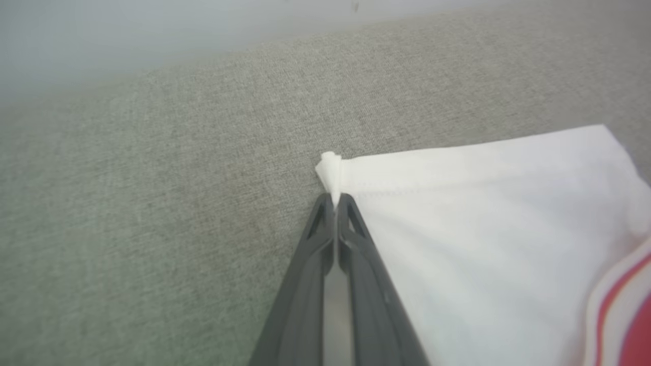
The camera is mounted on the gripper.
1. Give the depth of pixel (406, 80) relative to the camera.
The depth at pixel (406, 80) is 0.142 meters.
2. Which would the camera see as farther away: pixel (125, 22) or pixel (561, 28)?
Between pixel (125, 22) and pixel (561, 28), the object deeper in the scene is pixel (125, 22).
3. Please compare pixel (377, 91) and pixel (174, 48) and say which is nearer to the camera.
Pixel (377, 91) and pixel (174, 48) differ in depth, and the closer of them is pixel (377, 91).
